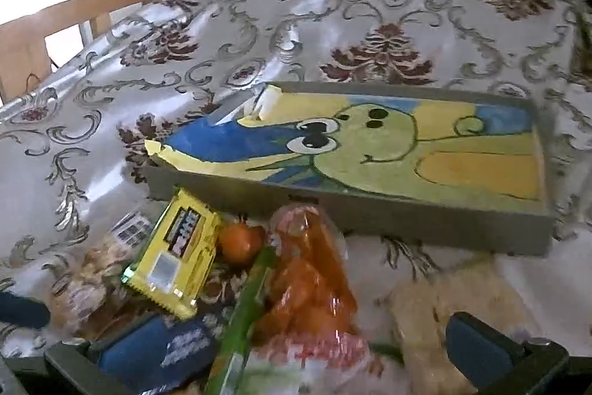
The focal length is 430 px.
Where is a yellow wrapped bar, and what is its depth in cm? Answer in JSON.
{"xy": [174, 258], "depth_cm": 29.6}
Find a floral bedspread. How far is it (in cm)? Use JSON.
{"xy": [417, 4], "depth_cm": 65.3}
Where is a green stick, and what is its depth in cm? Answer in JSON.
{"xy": [238, 333], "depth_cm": 25.6}
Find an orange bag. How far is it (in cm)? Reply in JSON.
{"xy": [307, 276], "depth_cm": 26.8}
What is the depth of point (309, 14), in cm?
67.2
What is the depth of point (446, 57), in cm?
60.0
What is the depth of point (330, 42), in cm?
64.6
